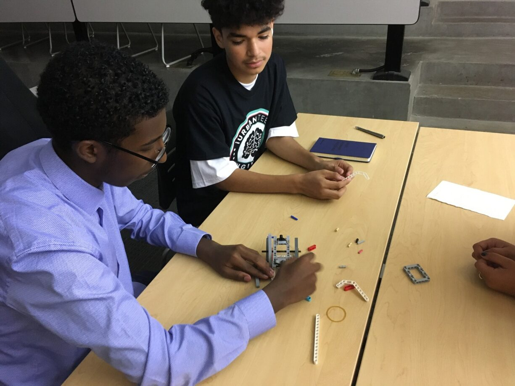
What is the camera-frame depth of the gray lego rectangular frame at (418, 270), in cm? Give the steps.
Edge pixels: (403, 267), (429, 281)
Real size across the view ≈ 7.2 cm
Size in the image = √((429 − 403)² + (281 − 267)²) = 30 px
Focal length ≈ 420 px
Distance from the camera = focal length × real size / size in the image = 420 × 7.2 / 30 = 100.8 cm
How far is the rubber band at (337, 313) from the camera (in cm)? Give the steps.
Edge pixels: (325, 314), (346, 314)
Real size across the view ≈ 4.6 cm
Size in the image = 346 − 325 = 21 px
Distance from the camera = focal length × real size / size in the image = 420 × 4.6 / 21 = 92.0 cm
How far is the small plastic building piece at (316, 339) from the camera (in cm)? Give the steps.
Edge pixels: (317, 313), (315, 364)
Real size across the view ≈ 10.4 cm
Size in the image = √((317 − 315)² + (364 − 313)²) = 51 px
Distance from the camera = focal length × real size / size in the image = 420 × 10.4 / 51 = 85.6 cm
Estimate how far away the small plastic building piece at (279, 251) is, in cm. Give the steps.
Edge pixels: (261, 251), (300, 251)
Real size across the view ≈ 10.2 cm
Size in the image = 300 − 261 = 39 px
Distance from the camera = focal length × real size / size in the image = 420 × 10.2 / 39 = 109.8 cm
